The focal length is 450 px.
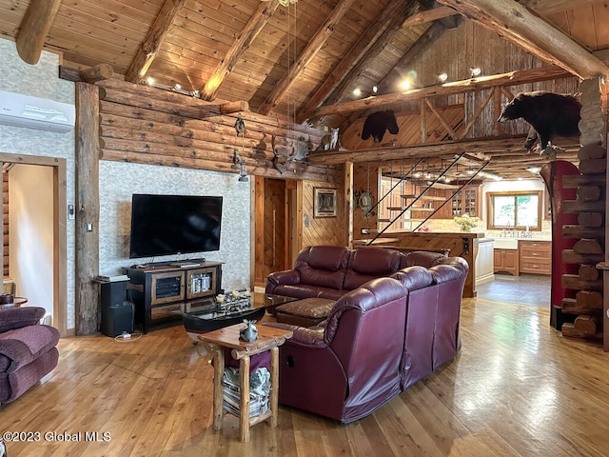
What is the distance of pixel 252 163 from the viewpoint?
759 centimetres

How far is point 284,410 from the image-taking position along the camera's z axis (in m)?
3.22

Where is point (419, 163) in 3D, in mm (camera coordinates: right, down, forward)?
(2226, -1265, 8664)

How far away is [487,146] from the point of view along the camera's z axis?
264 inches

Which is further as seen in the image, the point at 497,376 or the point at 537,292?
the point at 537,292

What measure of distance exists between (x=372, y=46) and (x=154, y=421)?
7089mm

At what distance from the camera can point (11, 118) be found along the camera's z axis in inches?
180

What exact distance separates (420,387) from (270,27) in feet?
17.7

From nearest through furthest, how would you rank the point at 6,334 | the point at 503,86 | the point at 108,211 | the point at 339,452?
1. the point at 339,452
2. the point at 6,334
3. the point at 108,211
4. the point at 503,86

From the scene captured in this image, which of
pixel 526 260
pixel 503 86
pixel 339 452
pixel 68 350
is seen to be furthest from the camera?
pixel 526 260

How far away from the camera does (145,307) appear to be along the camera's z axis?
5.39 meters

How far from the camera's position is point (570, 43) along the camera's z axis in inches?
179

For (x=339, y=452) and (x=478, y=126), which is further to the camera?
(x=478, y=126)

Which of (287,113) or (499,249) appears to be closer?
(287,113)

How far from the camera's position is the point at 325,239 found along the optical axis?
954 cm

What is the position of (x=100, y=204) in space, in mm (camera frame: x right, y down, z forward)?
(-2534, -301, 5543)

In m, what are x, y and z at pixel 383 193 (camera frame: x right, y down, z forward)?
(1.77, -0.77, 9.95)

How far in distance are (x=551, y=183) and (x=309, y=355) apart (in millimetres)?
4539

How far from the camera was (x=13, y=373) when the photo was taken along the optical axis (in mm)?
3236

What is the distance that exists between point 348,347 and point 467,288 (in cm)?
552

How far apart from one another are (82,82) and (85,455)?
4.23 m

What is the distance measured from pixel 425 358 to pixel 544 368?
50.1 inches

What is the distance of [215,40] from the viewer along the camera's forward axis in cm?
629
